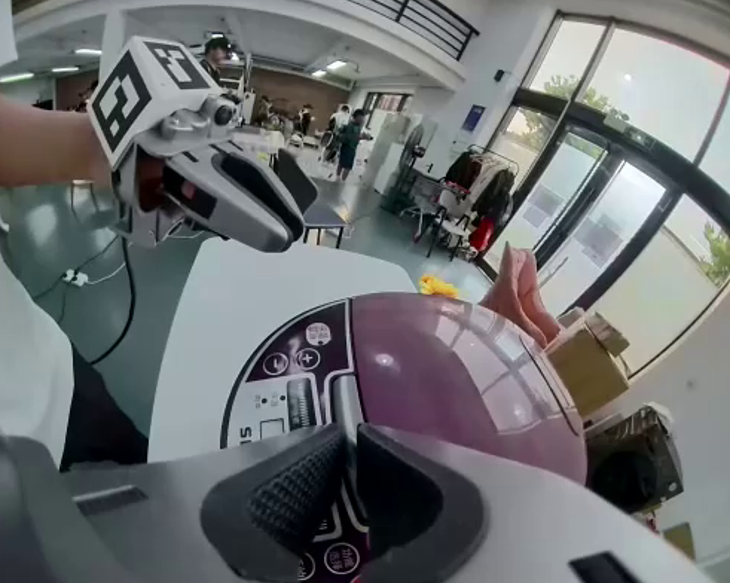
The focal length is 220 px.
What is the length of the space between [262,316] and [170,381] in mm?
198

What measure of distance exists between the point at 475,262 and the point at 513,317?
241.4cm

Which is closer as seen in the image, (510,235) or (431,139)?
(510,235)

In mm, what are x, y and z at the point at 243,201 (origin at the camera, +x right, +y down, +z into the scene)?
(-90, -70, 153)

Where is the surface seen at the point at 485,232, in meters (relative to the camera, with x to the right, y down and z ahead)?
(1.660, -0.834, 2.930)

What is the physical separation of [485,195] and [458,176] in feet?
1.95

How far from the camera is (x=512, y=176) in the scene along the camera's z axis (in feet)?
8.46

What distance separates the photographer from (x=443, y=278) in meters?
2.70

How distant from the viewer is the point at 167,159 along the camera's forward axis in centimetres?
11.8

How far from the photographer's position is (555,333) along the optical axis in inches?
60.05

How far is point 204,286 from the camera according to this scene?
398mm

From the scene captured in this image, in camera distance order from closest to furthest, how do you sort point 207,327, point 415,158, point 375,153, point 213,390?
1. point 213,390
2. point 207,327
3. point 415,158
4. point 375,153

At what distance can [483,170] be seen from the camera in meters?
2.78

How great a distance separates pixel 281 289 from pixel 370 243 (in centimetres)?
229.6

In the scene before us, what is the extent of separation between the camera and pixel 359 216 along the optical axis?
3.25m

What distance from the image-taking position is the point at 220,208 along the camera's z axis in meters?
0.15

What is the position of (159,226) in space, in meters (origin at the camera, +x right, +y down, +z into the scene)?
(-0.185, -0.065, 0.159)

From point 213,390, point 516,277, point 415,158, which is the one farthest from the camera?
point 415,158

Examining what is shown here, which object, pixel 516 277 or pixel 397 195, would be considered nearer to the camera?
pixel 516 277

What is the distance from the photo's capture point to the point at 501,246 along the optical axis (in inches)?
122.16

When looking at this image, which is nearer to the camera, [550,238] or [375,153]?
[550,238]

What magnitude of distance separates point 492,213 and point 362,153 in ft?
11.16

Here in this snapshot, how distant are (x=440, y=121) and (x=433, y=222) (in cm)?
223.6
